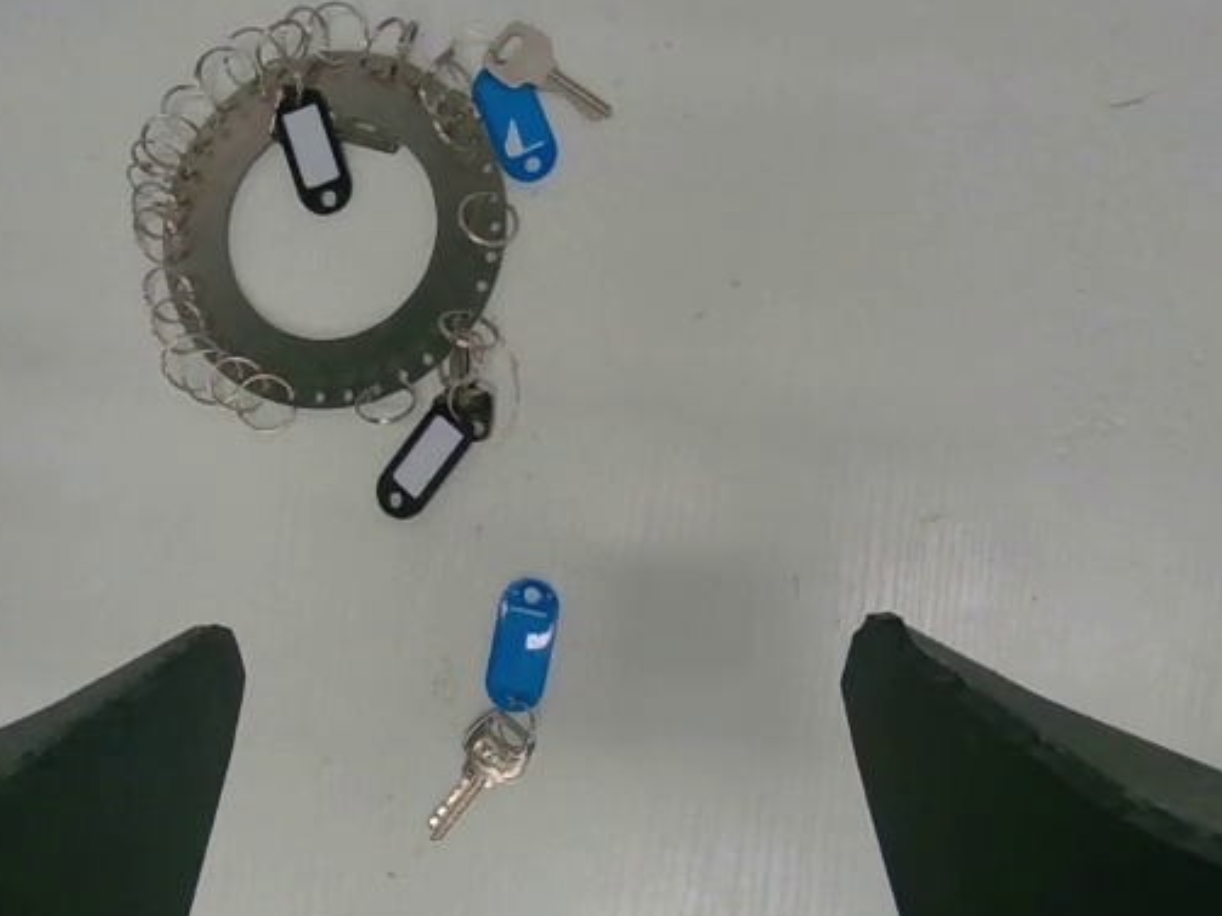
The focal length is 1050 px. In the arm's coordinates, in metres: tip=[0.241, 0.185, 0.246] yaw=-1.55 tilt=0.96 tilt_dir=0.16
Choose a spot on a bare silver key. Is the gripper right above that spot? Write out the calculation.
Bare silver key: pixel (521, 52)
Going straight down, the gripper lands at: (674, 600)
Error right in the picture ≈ -0.054 m
Error up in the picture ≈ 0.206 m
Picture right, in the arm's axes = (cos(yaw), sin(yaw)) = (cos(-1.55), sin(-1.55)) = (0.021, -1.000)
Picture up, in the arm's axes = (-sin(yaw), cos(yaw)) = (1.000, 0.021)
Move = error right × picture right + error up × picture up = -0.054 × (0.021, -1.000) + 0.206 × (1.000, 0.021) = (0.205, 0.058) m
New position = tip + move = (0.241, 0.185) + (0.205, 0.058) = (0.446, 0.243) m
Distance to move = √(0.205² + 0.058²) = 0.213 m
Lined up (within 0.02 m)? 0.213 ≥ 0.02, so no
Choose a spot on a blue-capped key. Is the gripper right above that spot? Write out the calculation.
Blue-capped key: pixel (528, 611)
Going straight down, the gripper lands at: (674, 600)
Error right in the picture ≈ -0.053 m
Error up in the picture ≈ -0.004 m
Picture right, in the arm's axes = (cos(yaw), sin(yaw)) = (cos(-1.55), sin(-1.55)) = (0.021, -1.000)
Picture up, in the arm's axes = (-sin(yaw), cos(yaw)) = (1.000, 0.021)
Move = error right × picture right + error up × picture up = -0.053 × (0.021, -1.000) + (-0.004) × (1.000, 0.021) = (-0.005, 0.053) m
New position = tip + move = (0.241, 0.185) + (-0.005, 0.053) = (0.236, 0.238) m
Distance to move = √((-0.005)² + 0.053²) = 0.053 m
Lined up (within 0.02 m)? 0.053 ≥ 0.02, so no
